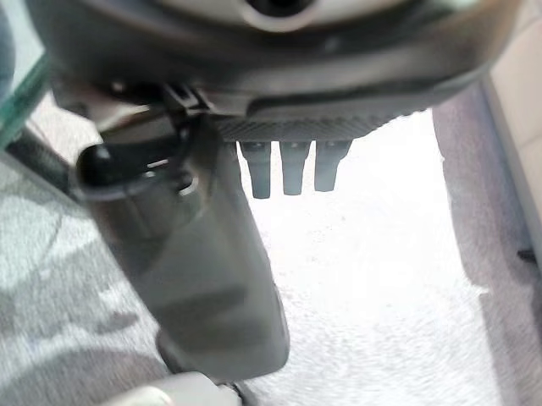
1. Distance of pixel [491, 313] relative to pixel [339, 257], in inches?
11.2 in
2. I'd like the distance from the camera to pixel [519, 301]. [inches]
18.4 in
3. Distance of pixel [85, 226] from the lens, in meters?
0.436 m
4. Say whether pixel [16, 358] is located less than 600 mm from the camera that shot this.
yes
